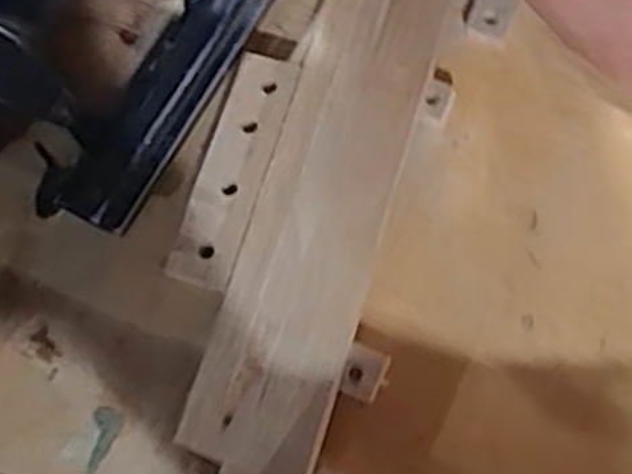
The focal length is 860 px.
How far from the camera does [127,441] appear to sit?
0.542 metres

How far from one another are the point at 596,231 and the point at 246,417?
225mm

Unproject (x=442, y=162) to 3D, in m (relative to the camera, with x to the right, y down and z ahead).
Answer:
(0.078, -0.046, 0.526)

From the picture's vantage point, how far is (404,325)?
1.691ft

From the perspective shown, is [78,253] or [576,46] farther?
[78,253]

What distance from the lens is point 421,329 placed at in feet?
1.683

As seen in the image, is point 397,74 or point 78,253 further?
point 78,253

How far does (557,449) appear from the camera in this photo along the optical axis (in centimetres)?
48.6

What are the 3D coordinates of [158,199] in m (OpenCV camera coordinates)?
(-0.094, -0.025, 0.565)

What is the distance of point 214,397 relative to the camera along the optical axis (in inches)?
19.32

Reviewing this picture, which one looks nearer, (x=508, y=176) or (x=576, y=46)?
(x=576, y=46)

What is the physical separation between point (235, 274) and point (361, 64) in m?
0.141

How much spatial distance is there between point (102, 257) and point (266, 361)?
5.38 inches

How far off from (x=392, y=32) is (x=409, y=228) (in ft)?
0.393

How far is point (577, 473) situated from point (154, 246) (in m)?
0.285

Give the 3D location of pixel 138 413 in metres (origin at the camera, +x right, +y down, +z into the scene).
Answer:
(-0.095, 0.097, 0.531)

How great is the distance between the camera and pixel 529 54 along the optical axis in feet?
1.731

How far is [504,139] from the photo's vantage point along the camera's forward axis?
20.62 inches

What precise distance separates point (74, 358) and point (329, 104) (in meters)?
0.209

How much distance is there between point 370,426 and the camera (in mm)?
511

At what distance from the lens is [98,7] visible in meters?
0.591
